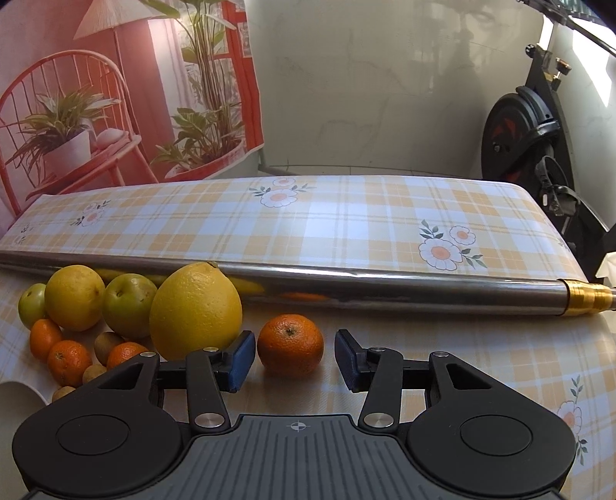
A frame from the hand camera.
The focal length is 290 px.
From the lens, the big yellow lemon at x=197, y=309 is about 14.5 centimetres away.
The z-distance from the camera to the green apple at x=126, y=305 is 16.6 centimetres.
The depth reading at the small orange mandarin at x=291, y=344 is 15.0 centimetres.
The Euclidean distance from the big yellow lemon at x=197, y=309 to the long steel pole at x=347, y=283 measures 9.2 centimetres.
